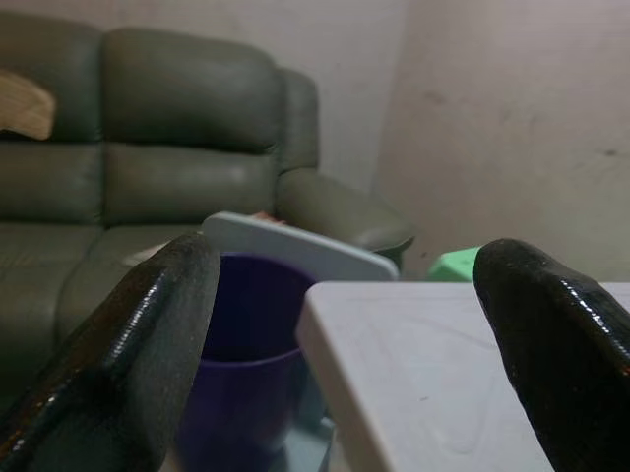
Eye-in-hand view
(1) How far back from point <386, 446> is point <471, 390> along the optical axis? Reply in plain English.
Solution: That's about 48 mm.
(2) Is point <564, 446> or point <287, 445> the nearer one? Reply in plain English.
Solution: The nearer one is point <564, 446>.
(3) Less than 460 mm from the camera: is that where point <86, 273> is?
Solution: no
(4) If you measured straight from point <16, 264> to point <564, 446> with a ruler, what would you get? Reply in plain English.
Solution: Roughly 1069 mm in a straight line.
